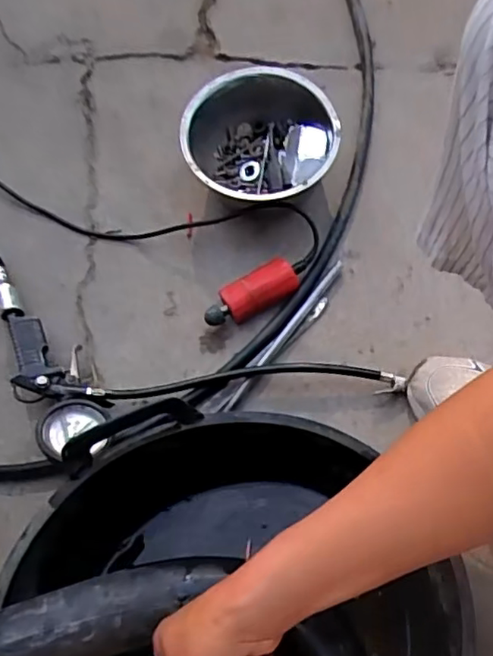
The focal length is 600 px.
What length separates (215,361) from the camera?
2.313ft

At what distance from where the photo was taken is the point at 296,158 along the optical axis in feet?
2.484

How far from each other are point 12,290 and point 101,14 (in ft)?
1.363

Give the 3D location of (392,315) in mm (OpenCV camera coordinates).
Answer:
(178, -13, 716)

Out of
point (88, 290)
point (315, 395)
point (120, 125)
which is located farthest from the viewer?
point (120, 125)

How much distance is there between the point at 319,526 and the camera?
34.0cm

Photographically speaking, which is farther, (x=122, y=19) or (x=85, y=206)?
(x=122, y=19)

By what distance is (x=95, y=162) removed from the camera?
33.33 inches

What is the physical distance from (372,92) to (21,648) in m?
0.740

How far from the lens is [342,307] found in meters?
0.725

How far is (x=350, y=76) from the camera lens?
0.872m

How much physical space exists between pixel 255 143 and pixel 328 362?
1.011ft

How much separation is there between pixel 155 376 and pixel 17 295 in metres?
0.180

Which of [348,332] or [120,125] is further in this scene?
[120,125]

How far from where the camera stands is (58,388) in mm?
677

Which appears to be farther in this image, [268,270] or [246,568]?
[268,270]

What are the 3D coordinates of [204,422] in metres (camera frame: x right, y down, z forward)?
(-0.035, 0.085, 0.534)

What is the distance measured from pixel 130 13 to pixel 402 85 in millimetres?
379

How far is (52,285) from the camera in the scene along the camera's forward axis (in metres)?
0.764

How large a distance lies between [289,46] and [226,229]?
0.290m

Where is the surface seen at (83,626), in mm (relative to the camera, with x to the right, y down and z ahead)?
(-124, 231, 457)

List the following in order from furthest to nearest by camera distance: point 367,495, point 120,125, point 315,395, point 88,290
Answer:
point 120,125 > point 88,290 > point 315,395 > point 367,495

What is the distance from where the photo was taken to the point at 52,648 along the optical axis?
44.9 cm
